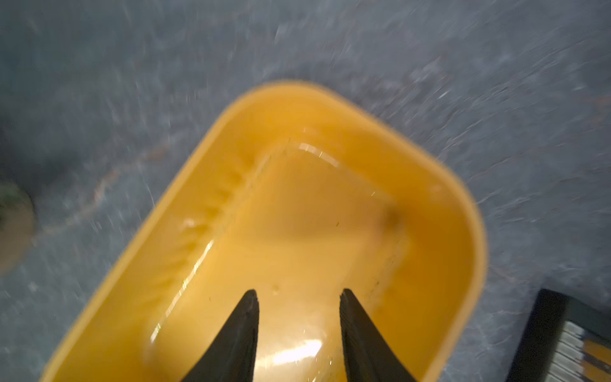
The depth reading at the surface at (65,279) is 0.187 m.
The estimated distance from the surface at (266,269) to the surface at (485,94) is 0.238 m.
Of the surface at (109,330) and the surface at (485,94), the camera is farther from the surface at (485,94).
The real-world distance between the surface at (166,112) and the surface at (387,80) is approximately 0.208 m.
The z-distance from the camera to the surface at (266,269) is 0.179 m.
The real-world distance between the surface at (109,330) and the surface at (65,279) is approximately 0.090 m.
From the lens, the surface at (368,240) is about 0.177 m away.
